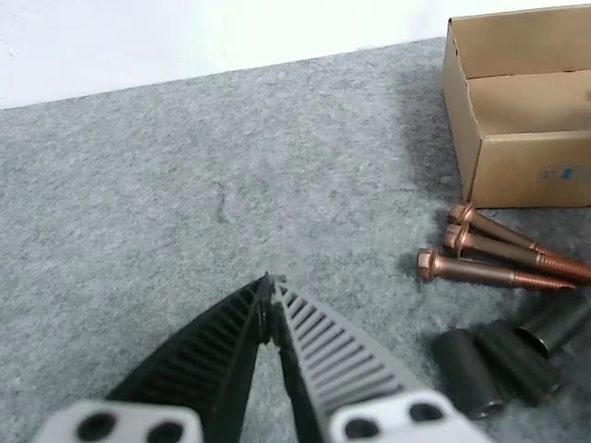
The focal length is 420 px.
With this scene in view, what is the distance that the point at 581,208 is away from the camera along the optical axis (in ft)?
0.781

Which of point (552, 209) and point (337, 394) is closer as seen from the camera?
point (337, 394)

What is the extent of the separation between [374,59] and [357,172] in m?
0.165

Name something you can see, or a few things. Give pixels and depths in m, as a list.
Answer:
- desk [186, 185]: 0.318 m

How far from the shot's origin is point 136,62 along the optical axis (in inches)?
17.02

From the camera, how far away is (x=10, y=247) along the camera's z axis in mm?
303

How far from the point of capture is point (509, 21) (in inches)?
11.93

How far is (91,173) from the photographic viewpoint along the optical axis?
1.149 feet

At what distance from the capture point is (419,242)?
241mm

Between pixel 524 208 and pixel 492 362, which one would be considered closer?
pixel 492 362

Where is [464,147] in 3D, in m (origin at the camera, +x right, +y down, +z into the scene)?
(0.102, -0.046, 0.251)

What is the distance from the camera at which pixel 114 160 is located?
0.359 m

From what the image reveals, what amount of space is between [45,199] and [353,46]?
12.33 inches

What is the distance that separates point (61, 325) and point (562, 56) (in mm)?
396

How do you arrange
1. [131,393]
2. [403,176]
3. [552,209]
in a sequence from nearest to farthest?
[131,393] → [552,209] → [403,176]

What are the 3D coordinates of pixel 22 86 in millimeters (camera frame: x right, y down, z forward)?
(-294, -149, 450)

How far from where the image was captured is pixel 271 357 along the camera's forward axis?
20.8 centimetres

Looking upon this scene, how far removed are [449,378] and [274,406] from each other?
0.257 feet
